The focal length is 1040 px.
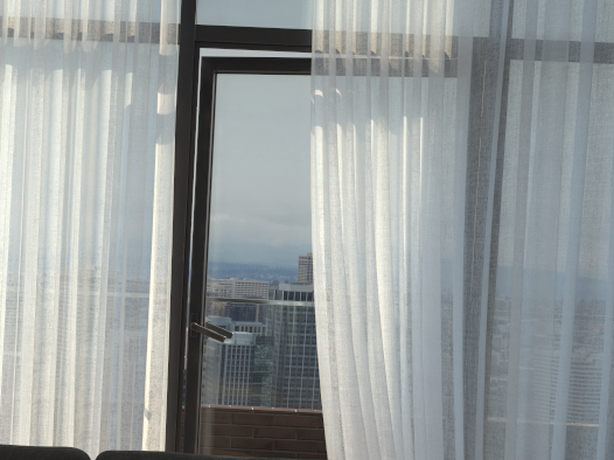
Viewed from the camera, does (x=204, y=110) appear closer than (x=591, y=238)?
No

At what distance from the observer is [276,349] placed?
13.6 ft

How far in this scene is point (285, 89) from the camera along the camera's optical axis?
417 centimetres

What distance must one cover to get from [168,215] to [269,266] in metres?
0.62

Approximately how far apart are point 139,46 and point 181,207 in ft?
2.06

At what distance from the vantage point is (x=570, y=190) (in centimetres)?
383

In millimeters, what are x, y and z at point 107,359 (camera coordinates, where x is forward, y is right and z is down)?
(3681, -719, 466)

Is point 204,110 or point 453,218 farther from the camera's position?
point 204,110

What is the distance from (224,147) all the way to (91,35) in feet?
2.50

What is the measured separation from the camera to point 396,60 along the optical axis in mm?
3738

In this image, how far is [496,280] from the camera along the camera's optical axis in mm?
3894

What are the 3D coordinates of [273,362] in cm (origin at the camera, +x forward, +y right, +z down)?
(415, -13, 53)

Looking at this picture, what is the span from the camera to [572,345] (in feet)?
12.6

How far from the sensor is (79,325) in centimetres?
366

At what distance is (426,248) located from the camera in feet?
12.3

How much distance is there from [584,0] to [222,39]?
1297 millimetres

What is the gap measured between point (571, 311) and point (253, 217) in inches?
49.4

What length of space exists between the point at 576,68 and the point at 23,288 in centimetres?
212

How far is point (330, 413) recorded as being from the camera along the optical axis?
352 cm

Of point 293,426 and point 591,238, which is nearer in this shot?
point 591,238

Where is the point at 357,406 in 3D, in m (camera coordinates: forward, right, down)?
(3.51, 0.17, 0.60)
